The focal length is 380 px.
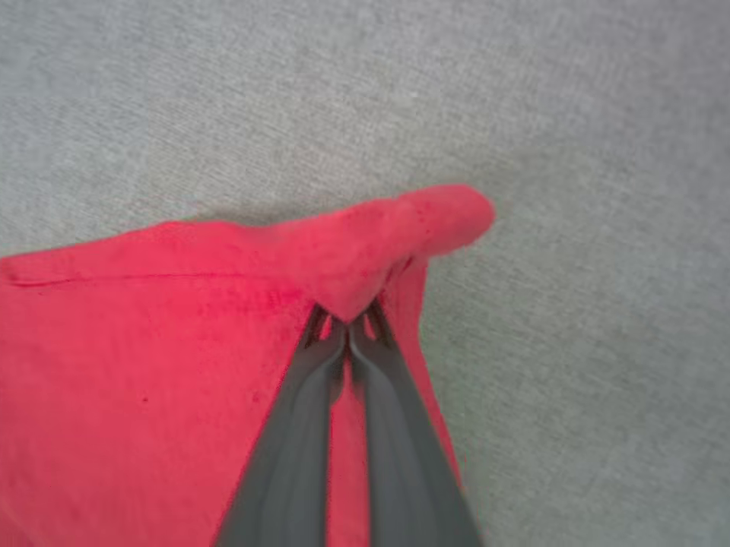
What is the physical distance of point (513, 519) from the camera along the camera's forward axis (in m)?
0.147

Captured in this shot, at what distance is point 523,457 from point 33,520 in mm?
206

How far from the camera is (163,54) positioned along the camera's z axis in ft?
0.452

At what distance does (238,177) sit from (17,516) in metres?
0.176

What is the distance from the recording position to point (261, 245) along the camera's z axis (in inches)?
5.26

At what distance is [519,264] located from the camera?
139mm

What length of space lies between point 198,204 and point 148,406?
0.276ft

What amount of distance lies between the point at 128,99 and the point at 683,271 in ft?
0.726

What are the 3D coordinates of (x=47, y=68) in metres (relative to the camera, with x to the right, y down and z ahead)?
(-0.131, -0.085, 0.139)

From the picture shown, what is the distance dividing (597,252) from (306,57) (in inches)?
5.10

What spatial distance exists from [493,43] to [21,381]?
233 mm

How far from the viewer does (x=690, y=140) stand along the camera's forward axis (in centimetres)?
13.7

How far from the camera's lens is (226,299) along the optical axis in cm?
14.0

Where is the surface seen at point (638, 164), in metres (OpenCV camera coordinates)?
(0.099, -0.040, 0.137)

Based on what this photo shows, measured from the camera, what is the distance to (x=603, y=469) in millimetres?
145

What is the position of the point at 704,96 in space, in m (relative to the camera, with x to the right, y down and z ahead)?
(0.125, -0.065, 0.137)

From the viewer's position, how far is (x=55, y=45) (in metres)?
0.139

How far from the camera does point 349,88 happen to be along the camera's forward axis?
0.137 meters
